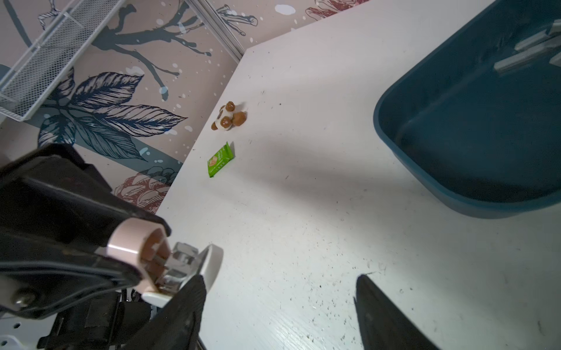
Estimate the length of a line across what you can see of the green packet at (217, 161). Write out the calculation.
Physical size ≈ 7.9 cm
Endpoints: (208, 171), (231, 149)
Size in the image = √((231 − 208)² + (171 − 149)²) = 32 px
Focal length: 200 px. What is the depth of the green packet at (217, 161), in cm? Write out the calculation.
Distance = focal length × physical size ÷ size in the image = 200 × 7.9 ÷ 32 = 49.4 cm
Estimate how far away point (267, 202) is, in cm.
35.9
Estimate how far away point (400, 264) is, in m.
0.21
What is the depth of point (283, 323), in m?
0.26
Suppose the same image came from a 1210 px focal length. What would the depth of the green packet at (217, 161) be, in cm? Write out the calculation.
Distance = focal length × physical size ÷ size in the image = 1210 × 7.9 ÷ 32 = 298.7 cm
